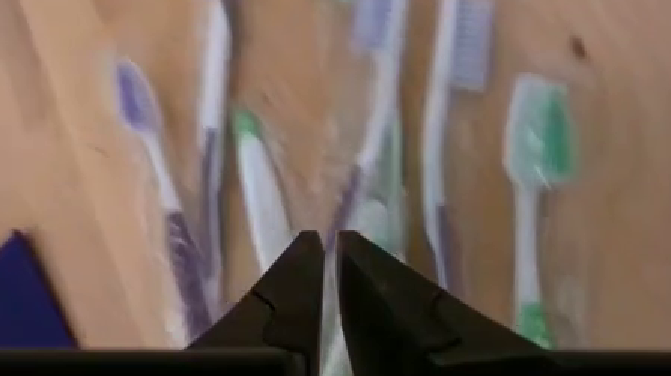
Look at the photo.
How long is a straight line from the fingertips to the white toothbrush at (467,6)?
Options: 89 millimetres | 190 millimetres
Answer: 89 millimetres
